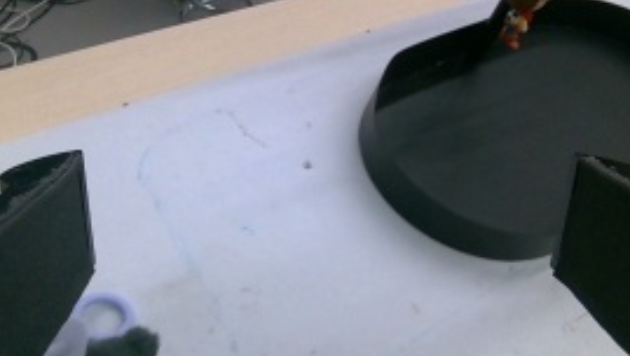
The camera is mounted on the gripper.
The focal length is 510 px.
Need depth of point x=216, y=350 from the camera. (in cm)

23.7 cm.

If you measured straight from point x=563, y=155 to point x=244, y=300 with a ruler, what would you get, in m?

0.238 m.

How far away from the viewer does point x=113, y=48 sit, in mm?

364 mm.

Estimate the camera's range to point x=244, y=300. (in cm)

25.4 cm.

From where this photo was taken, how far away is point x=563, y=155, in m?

0.355 m.

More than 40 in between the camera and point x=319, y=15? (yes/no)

No.

